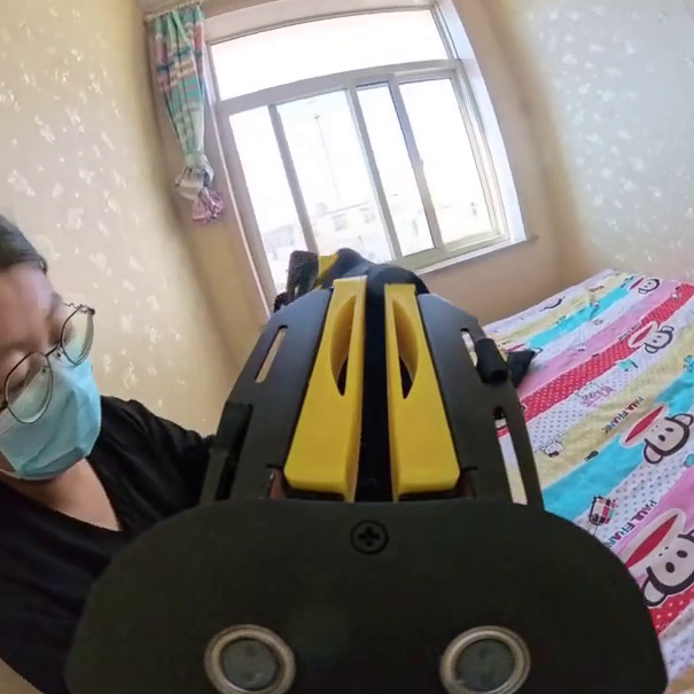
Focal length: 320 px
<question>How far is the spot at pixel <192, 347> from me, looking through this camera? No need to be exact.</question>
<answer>It's 62 inches away.</answer>
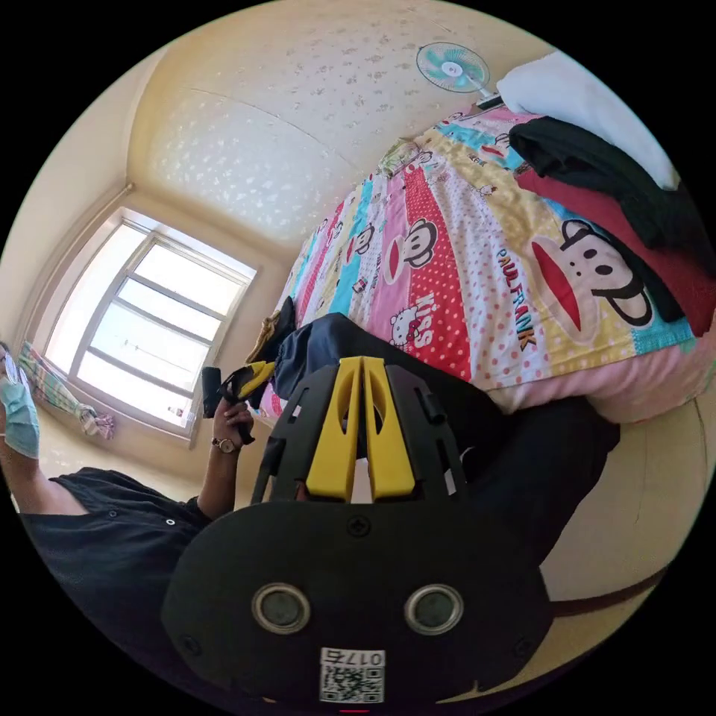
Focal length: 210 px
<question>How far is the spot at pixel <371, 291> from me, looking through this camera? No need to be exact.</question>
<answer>It's 23 inches away.</answer>
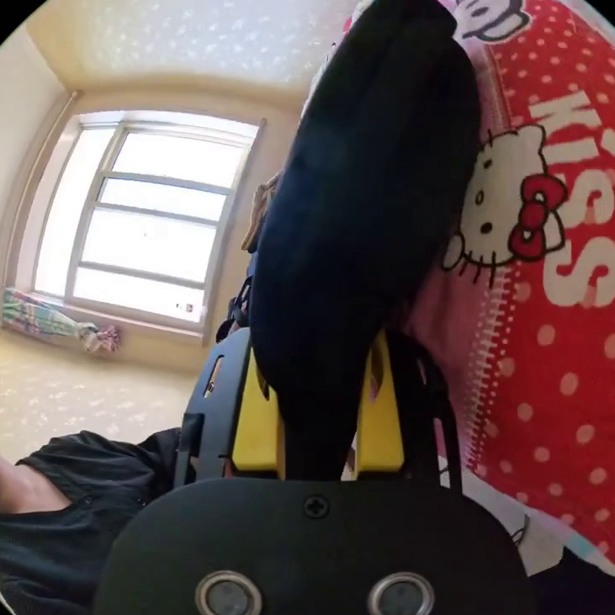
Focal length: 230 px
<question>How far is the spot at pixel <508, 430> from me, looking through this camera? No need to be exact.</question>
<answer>It's 3 inches away.</answer>
